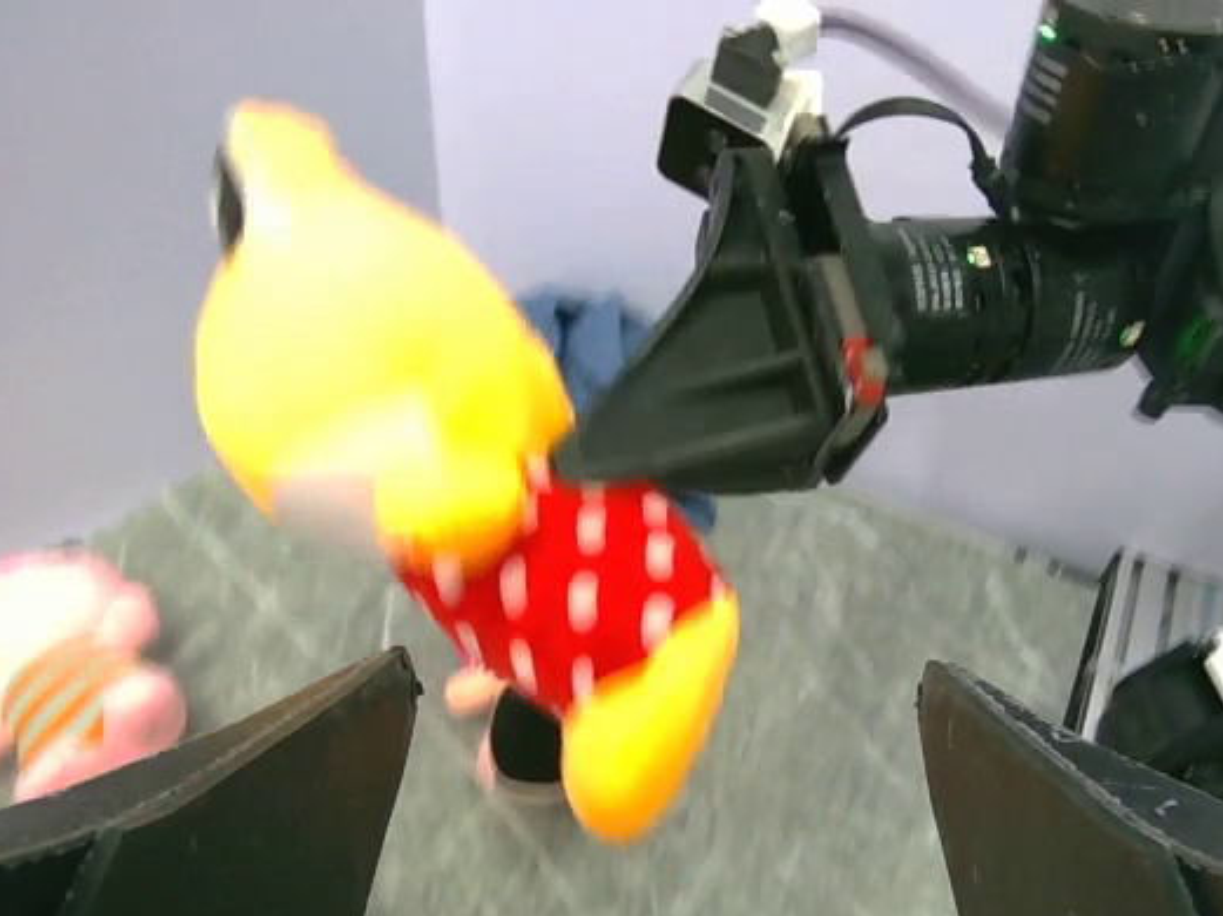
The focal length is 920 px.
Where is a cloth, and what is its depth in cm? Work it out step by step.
Position in the image: (606, 564)
Edge pixels: (465, 660), (673, 504)
Apparent size = sqrt((673 - 465)^2 + (660 - 504)^2) = 260 px
Physical size ≈ 7.4 cm
Depth = focal length * physical size / apparent size = 920 * 7.4 / 260 = 26.2 cm
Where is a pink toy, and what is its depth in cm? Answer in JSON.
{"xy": [55, 628], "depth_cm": 53.5}
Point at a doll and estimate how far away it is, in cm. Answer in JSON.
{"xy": [383, 400], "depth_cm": 23.3}
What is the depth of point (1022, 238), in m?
0.294
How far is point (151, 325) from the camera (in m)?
0.685
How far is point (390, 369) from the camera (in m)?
0.234
